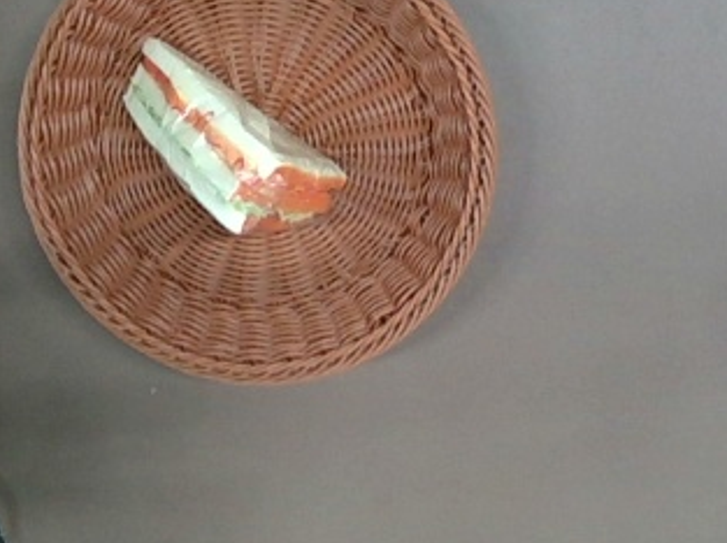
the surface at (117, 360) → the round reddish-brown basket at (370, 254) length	0.196 m
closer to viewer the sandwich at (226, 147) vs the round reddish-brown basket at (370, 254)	the sandwich
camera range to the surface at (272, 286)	0.612 m
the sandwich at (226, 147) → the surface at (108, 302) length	0.153 m
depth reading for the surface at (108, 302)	0.576 m
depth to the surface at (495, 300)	0.628 m
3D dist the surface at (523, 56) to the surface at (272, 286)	0.226 m
